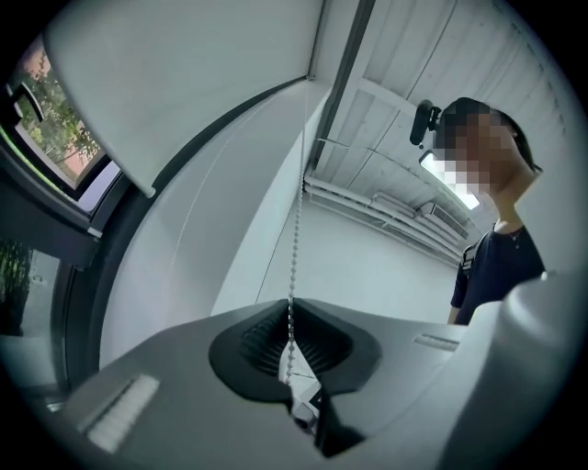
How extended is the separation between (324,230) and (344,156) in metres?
1.079

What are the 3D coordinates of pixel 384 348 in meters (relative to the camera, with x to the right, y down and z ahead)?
(0.039, 0.049, 0.041)

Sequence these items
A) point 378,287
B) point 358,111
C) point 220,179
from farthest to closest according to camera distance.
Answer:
point 378,287
point 358,111
point 220,179

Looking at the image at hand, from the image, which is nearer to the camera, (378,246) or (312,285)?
(312,285)

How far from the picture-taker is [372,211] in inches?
73.93

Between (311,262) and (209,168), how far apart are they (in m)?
1.704

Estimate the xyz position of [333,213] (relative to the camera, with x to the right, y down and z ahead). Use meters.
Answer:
(0.685, -0.300, 2.165)

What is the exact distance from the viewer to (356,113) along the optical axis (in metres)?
1.129

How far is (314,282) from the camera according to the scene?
172.1 cm

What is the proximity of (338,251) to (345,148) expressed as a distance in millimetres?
1407

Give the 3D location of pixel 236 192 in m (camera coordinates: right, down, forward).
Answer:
(-0.104, -0.077, 0.254)

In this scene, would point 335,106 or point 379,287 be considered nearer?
point 335,106

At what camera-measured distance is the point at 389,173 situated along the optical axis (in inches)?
63.39

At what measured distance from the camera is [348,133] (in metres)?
1.362

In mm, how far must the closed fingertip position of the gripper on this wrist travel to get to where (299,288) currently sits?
1693

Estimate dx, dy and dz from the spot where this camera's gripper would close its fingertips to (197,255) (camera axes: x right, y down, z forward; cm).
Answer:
(-15.9, -1.5, 9.0)

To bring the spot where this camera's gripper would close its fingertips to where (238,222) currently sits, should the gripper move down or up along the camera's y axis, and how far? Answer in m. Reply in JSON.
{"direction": "up", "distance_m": 0.070}

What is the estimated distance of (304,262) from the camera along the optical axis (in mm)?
1799

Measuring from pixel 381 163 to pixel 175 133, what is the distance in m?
2.075

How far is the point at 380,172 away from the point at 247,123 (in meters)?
1.943

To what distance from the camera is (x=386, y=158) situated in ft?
4.720

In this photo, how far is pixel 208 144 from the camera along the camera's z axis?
1.011 feet

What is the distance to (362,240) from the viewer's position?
206.1 cm

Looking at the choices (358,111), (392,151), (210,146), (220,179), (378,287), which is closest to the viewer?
(220,179)

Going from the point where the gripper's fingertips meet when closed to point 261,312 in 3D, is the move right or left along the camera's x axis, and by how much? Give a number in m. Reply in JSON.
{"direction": "left", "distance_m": 0.026}

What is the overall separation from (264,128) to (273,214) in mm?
260
